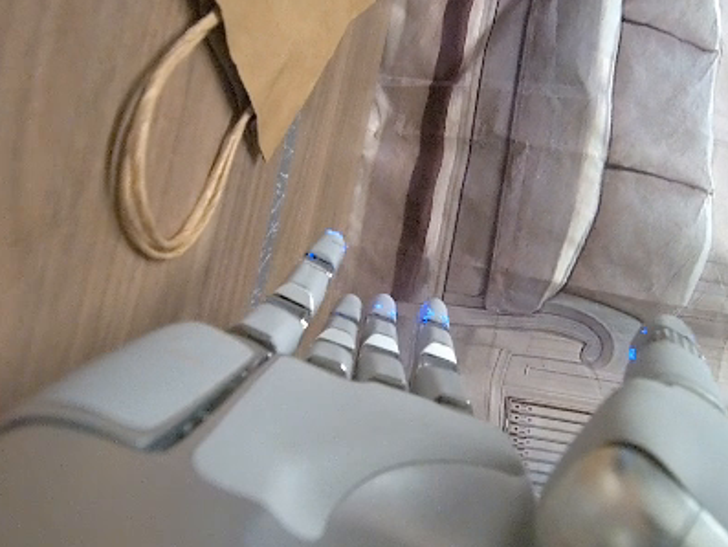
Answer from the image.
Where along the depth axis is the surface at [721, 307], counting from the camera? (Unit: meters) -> approx. 0.455 meters
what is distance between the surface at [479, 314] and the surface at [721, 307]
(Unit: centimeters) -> approx. 31.0 centimeters
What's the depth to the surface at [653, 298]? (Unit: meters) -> approx. 0.459 meters
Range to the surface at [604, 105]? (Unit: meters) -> approx. 0.466 meters
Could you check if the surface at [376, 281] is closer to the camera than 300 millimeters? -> no
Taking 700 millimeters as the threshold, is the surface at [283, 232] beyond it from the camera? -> no
